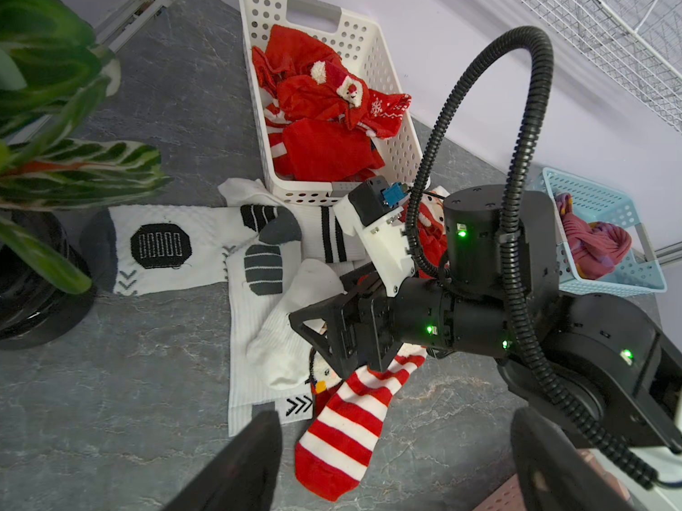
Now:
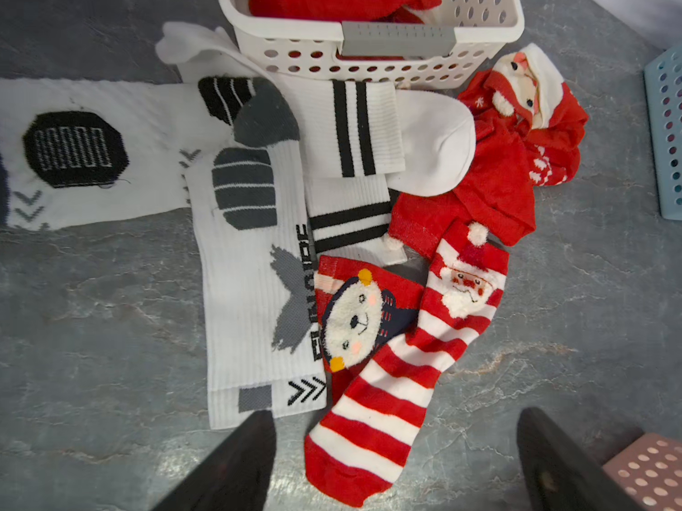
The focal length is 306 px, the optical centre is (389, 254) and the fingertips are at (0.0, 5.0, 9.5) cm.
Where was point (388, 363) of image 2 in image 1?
[355, 387]
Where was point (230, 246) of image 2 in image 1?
[251, 306]
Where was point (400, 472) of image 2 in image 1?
[364, 474]
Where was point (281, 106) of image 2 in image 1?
[293, 222]
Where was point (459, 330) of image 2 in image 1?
[404, 364]
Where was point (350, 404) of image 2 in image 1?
[330, 413]
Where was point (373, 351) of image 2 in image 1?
[345, 377]
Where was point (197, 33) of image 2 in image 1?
[252, 186]
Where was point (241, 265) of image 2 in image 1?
[257, 319]
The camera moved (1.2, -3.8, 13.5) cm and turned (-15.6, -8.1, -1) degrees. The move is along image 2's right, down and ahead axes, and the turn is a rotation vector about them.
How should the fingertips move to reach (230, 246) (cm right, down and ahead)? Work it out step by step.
Match in image 1: (251, 306)
Lens distortion: small
With the camera's turn undone = (251, 306) rotated by (15.6, 8.1, 1) degrees = (301, 220)
Shift in x = 301 - 230 = 71 px
Pixels from centre = 301 - 389 = -88 px
Depth = (focal length × move right - pixels from centre × move ahead) / shift = (306 × 1.2 - (-88) × 13.5) / 71 = (367.2 - (-1188)) / 71 = 1555.2 / 71 = 21.9 cm
Right of the camera = (x - centre x) × depth / focal length = (230 - 389) × 21.9 / 306 = -11.4 cm
Down from the camera = (y - centre y) × depth / focal length = (246 - 254) × 21.9 / 306 = -0.6 cm
From the fingertips = (right, down, depth) - fingertips = (-11.4, -0.6, 21.9) - (0.0, 5.0, 9.5) = (-11.4, -5.6, 12.4) cm
Would closing now pinch that exact spot? no
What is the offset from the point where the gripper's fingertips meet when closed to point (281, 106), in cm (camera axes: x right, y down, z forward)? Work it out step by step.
Match in image 1: (293, 222)
Lens distortion: small
With the camera's turn undone = (293, 222) rotated by (15.6, 8.1, 1) degrees = (336, 134)
Shift in x = 336 - 281 = 55 px
Pixels from centre = 336 - 389 = -53 px
Depth = (focal length × move right - pixels from centre × move ahead) / shift = (306 × 1.2 - (-53) × 13.5) / 55 = (367.2 - (-715.5)) / 55 = 1082.7 / 55 = 19.7 cm
Right of the camera ≈ -7.0 cm
Down from the camera ≈ -8.9 cm
From the fingertips = (right, down, depth) - fingertips = (-7.0, -8.9, 19.7) - (0.0, 5.0, 9.5) = (-7.0, -13.9, 10.2) cm
Would closing now pinch that exact spot? no
